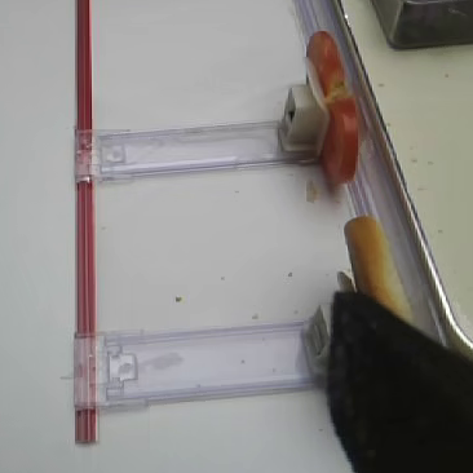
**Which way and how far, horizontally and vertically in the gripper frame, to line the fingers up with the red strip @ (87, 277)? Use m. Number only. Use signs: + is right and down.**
(-0.035, 0.107)

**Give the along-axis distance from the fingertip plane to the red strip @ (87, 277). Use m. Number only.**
0.217

